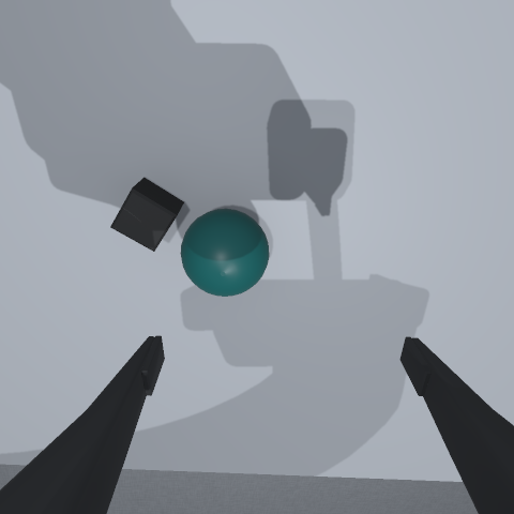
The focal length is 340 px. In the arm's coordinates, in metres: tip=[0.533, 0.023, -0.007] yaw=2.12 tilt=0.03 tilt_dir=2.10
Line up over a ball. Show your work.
Ball: at (225, 252)
Where the gripper would land: (270, 250)
Gap right in the picture ≈ -0.024 m
Gap up in the picture ≈ 0.020 m
Picture right, in the arm's axes = (cos(yaw), sin(yaw)) = (cos(2.12), sin(2.12)) = (-0.522, 0.853)
Picture up, in the arm's axes = (-sin(yaw), cos(yaw)) = (-0.853, -0.522)
Move = gap right * picture right + gap up * picture up = -0.024 * (-0.522, 0.853) + 0.020 * (-0.853, -0.522) = (-0.005, -0.031) m
New position = tip + move = (0.533, 0.023) + (-0.005, -0.031) = (0.528, -0.008) m
Length of the move = sqrt((-0.005)^2 + (-0.031)^2) = 0.031 m
Lined up already (within 0.02 m)? 0.031 >= 0.02, so no
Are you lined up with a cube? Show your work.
Cube: at (147, 214)
Where the gripper would land: (270, 250)
Gap right in the picture ≈ -0.064 m
Gap up in the picture ≈ 0.032 m
Picture right, in the arm's axes = (cos(yaw), sin(yaw)) = (cos(2.12), sin(2.12)) = (-0.522, 0.853)
Picture up, in the arm's axes = (-sin(yaw), cos(yaw)) = (-0.853, -0.522)
Move = gap right * picture right + gap up * picture up = -0.064 * (-0.522, 0.853) + 0.032 * (-0.853, -0.522) = (0.006, -0.071) m
New position = tip + move = (0.533, 0.023) + (0.006, -0.071) = (0.539, -0.048) m
Length of the move = sqrt(0.006^2 + (-0.071)^2) = 0.071 m
Lined up (within 0.02 m)? 0.071 >= 0.02, so no
